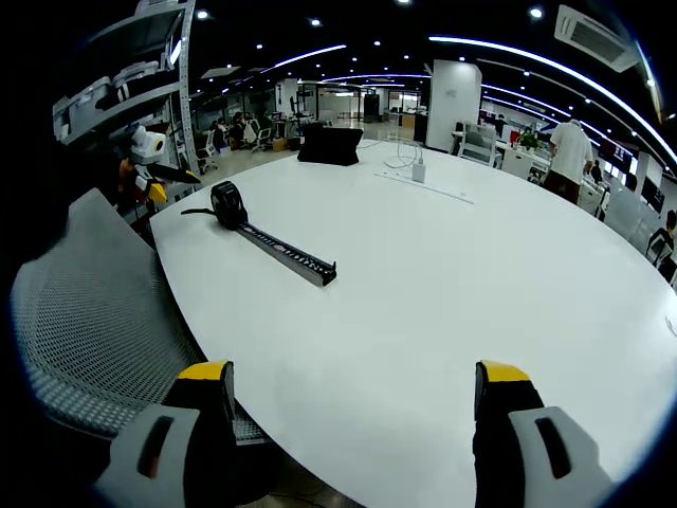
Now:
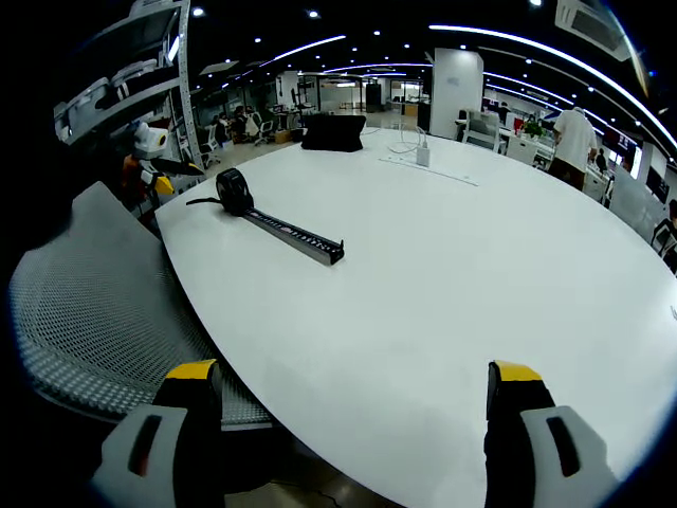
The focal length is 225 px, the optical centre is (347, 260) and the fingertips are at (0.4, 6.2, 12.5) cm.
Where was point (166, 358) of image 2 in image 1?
[161, 376]
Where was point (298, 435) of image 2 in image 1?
[287, 450]
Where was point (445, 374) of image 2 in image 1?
[434, 387]
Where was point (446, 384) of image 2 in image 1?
[434, 396]
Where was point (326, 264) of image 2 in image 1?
[318, 285]
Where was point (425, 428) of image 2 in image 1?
[412, 436]
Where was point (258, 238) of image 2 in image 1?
[252, 255]
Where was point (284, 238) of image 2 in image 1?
[277, 256]
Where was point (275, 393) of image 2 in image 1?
[266, 409]
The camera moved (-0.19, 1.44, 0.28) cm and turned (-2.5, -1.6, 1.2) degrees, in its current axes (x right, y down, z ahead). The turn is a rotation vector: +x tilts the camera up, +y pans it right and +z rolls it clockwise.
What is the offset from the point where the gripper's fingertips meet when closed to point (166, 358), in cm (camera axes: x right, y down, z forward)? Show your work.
Same point in image 1: (161, 376)
Lens distortion: too large to triangulate
Depth ≈ 15.3 cm
Right of the camera ≈ -18.1 cm
Down from the camera ≈ 9.8 cm
From the fingertips = (right, down, depth) - fingertips = (-18.1, 9.8, 15.3) - (0.4, 6.2, 12.5) = (-18.5, 3.6, 2.8) cm
Would the fingertips close on that exact spot? no
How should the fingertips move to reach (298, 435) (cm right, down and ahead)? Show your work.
Same point in image 1: (287, 450)
Lens distortion: too large to triangulate
Depth ≈ 13.2 cm
Right of the camera ≈ -3.8 cm
Down from the camera ≈ 13.6 cm
From the fingertips = (right, down, depth) - fingertips = (-3.8, 13.6, 13.2) - (0.4, 6.2, 12.5) = (-4.2, 7.4, 0.7) cm
Would the fingertips close on that exact spot? no
